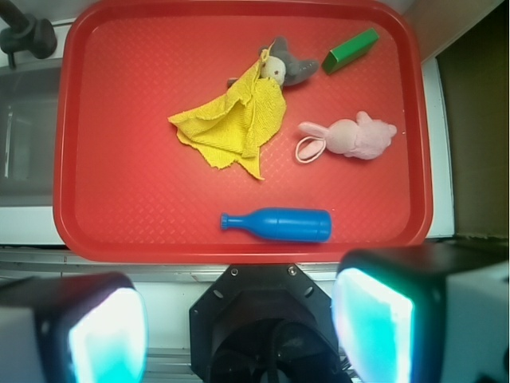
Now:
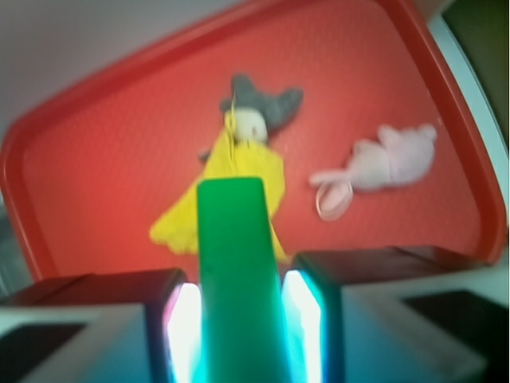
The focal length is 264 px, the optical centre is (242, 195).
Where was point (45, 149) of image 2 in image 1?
[113, 31]
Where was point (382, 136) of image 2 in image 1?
[359, 115]
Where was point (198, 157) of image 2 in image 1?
[226, 82]
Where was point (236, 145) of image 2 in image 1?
[260, 78]
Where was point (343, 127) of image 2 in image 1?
[336, 106]
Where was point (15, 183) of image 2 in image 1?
[79, 44]
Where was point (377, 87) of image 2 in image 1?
[369, 91]
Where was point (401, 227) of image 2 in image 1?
[349, 192]
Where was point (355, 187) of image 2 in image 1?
[327, 145]
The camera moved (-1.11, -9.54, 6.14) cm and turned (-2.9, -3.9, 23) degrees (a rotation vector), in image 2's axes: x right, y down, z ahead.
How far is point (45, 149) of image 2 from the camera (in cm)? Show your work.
Same point in image 1: (113, 31)
Lens distortion: too large to triangulate
Depth by eye ≈ 24.2 cm
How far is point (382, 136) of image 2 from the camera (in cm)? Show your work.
Same point in image 1: (359, 115)
Lens distortion: small
Corrected for the turn = (359, 115) rotated by (2.9, 3.9, -23) degrees = (338, 53)
Shift in y = 53 − 136 = -83 px
Pixels from centre = 53 − 195 = -142 px
Depth = (focal length × move down − pixels from centre × move ahead) ÷ shift = (264 × (-9.54) − (-142) × 6.14) ÷ (-83) = (-2518.56 − (-871.88)) ÷ (-83) = -1646.68 ÷ (-83) = 19.8 cm
